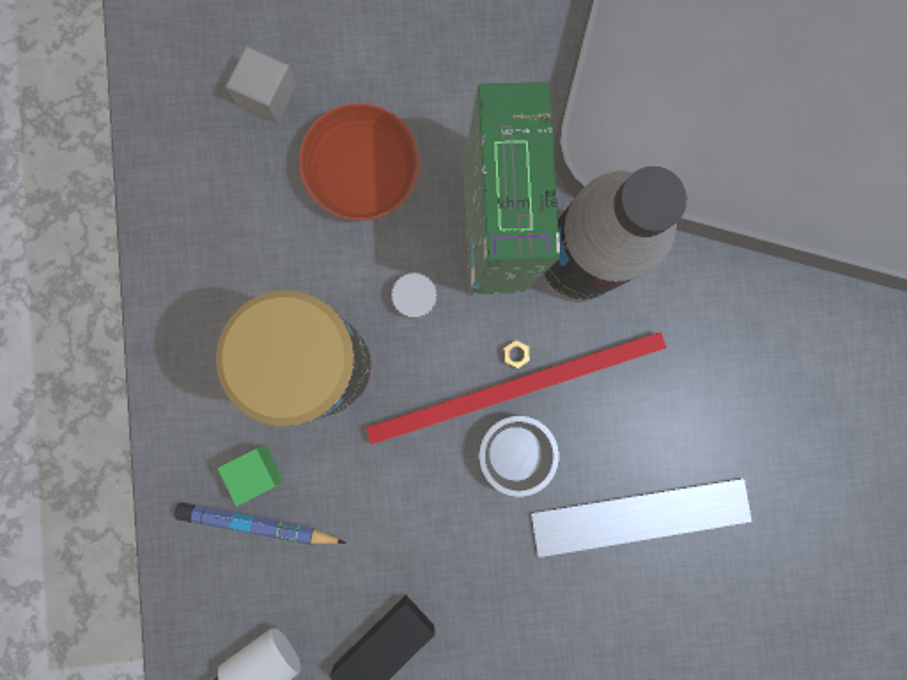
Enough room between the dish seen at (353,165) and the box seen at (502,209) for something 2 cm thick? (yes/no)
yes

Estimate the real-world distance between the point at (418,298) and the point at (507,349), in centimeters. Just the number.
7

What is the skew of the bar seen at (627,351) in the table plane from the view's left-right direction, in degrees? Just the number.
18

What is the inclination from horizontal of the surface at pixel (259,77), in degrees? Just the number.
0

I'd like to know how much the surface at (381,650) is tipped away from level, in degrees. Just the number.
0

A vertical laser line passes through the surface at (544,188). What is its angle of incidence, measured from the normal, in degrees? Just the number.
1

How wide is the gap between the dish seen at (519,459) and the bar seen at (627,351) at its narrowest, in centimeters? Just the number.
1

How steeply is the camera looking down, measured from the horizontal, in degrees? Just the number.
85

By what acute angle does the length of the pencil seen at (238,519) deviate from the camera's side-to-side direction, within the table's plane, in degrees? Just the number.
11

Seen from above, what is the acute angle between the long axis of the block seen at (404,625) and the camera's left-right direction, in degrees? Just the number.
43

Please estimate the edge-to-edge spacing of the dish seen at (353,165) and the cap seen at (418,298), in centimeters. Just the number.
4

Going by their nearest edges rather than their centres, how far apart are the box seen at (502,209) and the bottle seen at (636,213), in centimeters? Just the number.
1

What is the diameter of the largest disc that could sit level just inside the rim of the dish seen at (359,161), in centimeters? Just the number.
7

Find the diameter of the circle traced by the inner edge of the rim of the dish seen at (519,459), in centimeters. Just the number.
4

